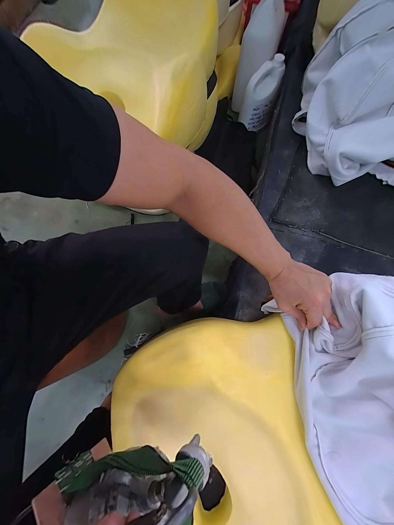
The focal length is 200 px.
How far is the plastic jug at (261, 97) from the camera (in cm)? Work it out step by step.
Edge pixels: (276, 53), (251, 131)
Real size: about 37.3 cm
Apparent size = sqrt((276 - 251)^2 + (131 - 53)^2) = 82 px
Depth = focal length * real size / apparent size = 200 * 37.3 / 82 = 91.0 cm
